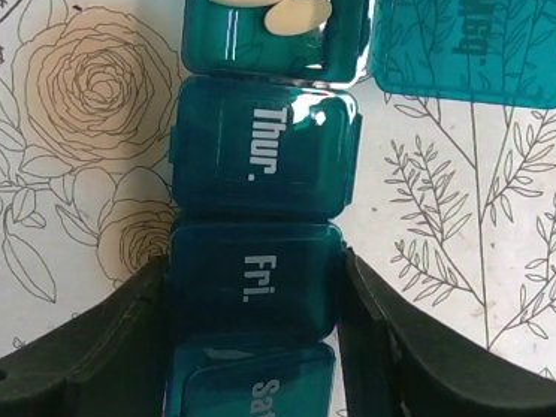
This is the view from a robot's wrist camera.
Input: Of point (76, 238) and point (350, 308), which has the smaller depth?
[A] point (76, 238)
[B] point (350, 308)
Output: [B]
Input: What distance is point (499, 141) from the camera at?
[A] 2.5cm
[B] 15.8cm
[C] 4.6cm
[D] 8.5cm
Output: [B]
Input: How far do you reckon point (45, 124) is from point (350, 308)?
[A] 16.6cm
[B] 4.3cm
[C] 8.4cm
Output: [C]
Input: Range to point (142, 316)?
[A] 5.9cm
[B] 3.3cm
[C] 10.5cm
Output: [C]
